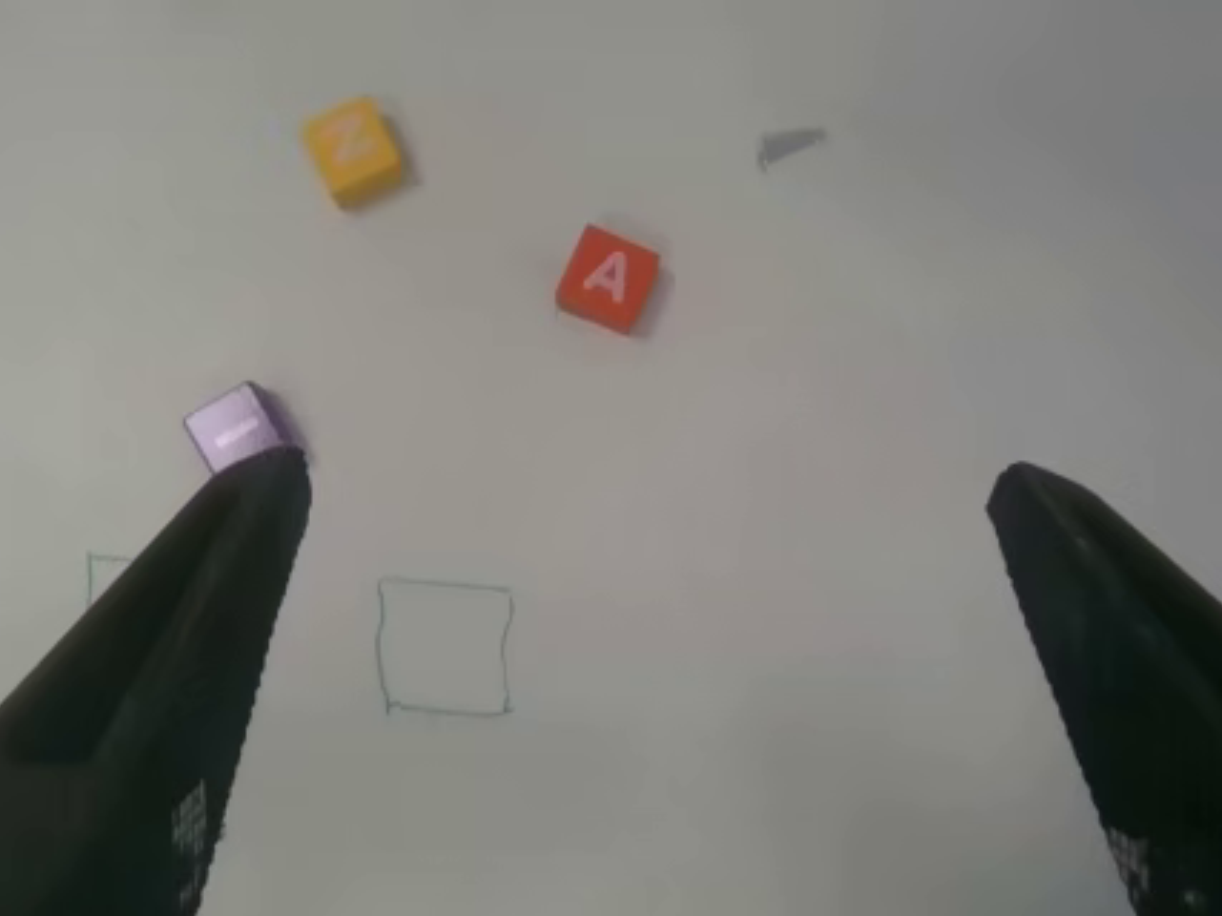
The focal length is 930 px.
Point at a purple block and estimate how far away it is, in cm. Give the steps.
Location: (236, 427)
Edge pixels: (202, 451), (281, 411)
Size in pixels = sqrt((281 - 202)**2 + (451 - 411)**2) = 89 px
Actual size ~ 3.2 cm
Distance from the camera = focal length * actual size / size in pixels = 930 * 3.2 / 89 = 33.4 cm
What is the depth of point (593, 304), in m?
0.34
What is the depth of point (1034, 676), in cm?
34.8
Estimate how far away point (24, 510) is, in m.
0.35
